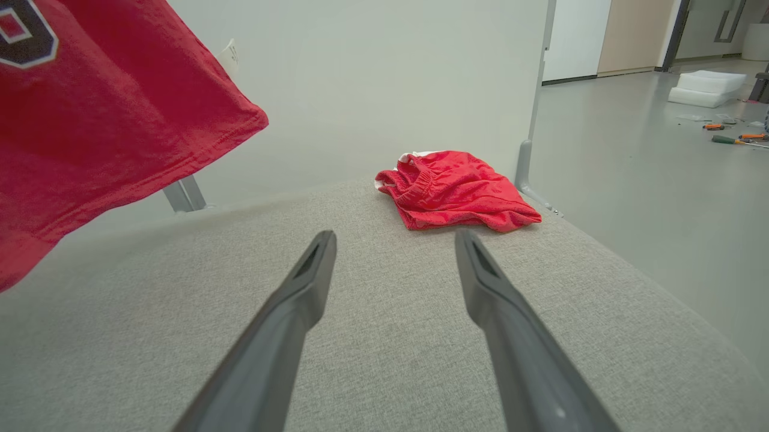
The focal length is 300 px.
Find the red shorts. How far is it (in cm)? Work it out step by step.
Position in the image: (457, 189)
Edge pixels: (375, 188), (519, 192)
Size in pixels = √((519 - 375)² + (192 - 188)²) = 144 px
Real size ≈ 17.9 cm
Depth = focal length · real size / size in pixels = 300 · 17.9 / 144 = 37.3 cm
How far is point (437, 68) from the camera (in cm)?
75.5
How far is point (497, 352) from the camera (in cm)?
7.2
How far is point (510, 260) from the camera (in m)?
0.290
